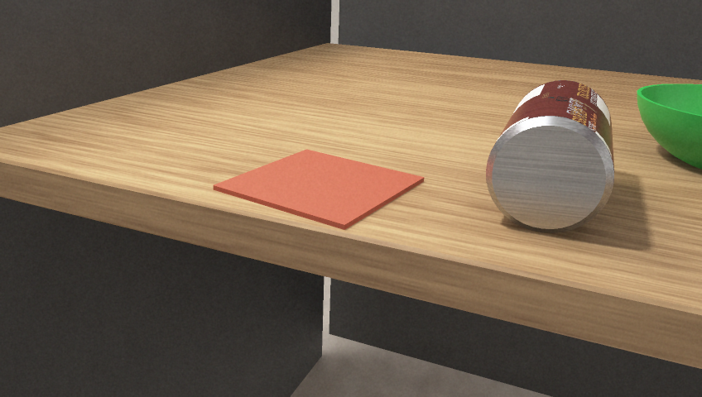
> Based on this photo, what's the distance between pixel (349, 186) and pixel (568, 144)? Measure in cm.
approx. 14 centimetres
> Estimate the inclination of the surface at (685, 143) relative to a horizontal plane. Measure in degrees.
approx. 54°
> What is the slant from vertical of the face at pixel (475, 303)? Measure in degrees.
approx. 0°
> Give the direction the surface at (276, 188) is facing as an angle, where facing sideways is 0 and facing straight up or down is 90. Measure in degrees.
approx. 90°
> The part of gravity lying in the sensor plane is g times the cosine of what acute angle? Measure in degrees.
approx. 22°
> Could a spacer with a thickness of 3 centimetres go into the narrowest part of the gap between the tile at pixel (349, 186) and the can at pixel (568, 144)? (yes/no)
yes
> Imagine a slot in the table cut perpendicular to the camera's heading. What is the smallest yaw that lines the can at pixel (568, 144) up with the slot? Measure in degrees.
approx. 69°
